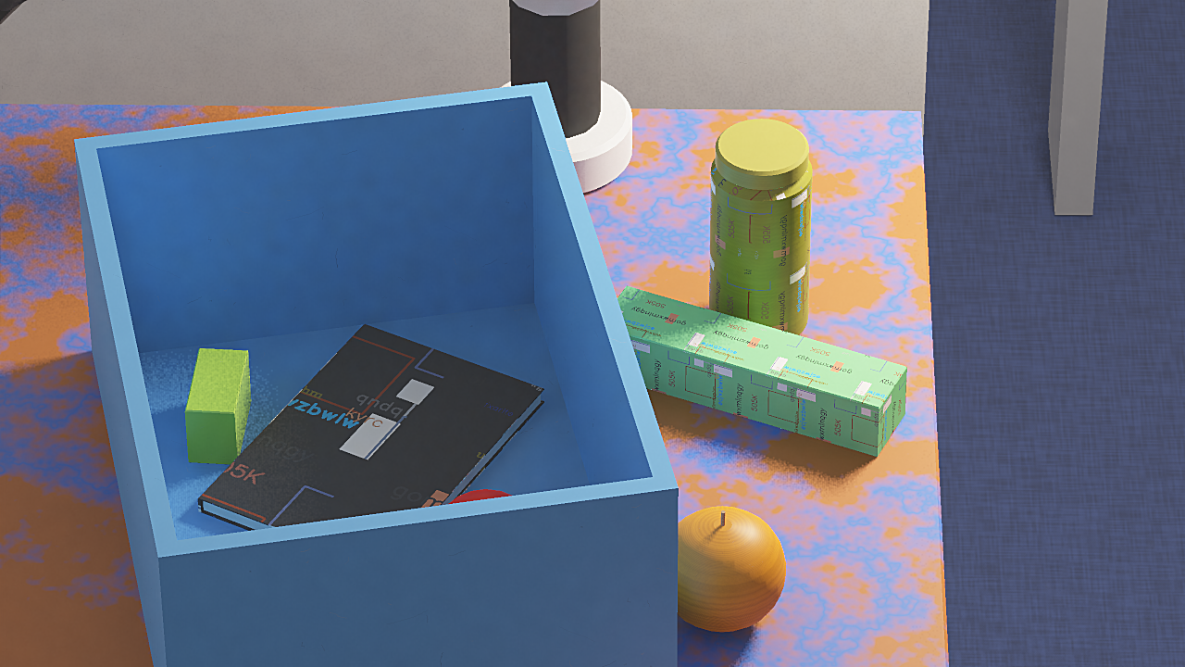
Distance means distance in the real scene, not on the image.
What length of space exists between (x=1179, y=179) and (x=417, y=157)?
5.966ft

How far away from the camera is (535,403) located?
10.784 feet

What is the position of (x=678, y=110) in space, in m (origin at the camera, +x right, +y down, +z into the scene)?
(0.058, -0.152, 3.540)

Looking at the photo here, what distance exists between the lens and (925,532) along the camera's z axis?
3.201m

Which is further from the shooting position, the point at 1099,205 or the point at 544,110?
the point at 1099,205

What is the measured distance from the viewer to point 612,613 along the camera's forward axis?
302.6 centimetres

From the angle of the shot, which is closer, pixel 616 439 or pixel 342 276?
pixel 616 439

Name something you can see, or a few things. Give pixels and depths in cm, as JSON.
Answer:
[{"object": "box", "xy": [218, 406], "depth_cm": 322.7}, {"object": "jar", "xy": [761, 224], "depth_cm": 326.9}]

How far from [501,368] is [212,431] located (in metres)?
0.203

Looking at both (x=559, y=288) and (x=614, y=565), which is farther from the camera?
(x=559, y=288)

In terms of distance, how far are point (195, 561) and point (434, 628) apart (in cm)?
15.5

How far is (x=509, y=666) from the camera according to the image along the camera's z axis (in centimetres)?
303.6

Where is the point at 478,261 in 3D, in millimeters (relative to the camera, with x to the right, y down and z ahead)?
(-74, -46, 3343)

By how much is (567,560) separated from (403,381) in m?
0.335

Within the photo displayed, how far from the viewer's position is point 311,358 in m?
3.330

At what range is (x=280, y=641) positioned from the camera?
298.8cm

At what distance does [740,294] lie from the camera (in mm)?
3308

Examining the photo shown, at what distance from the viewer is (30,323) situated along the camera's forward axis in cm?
336.4
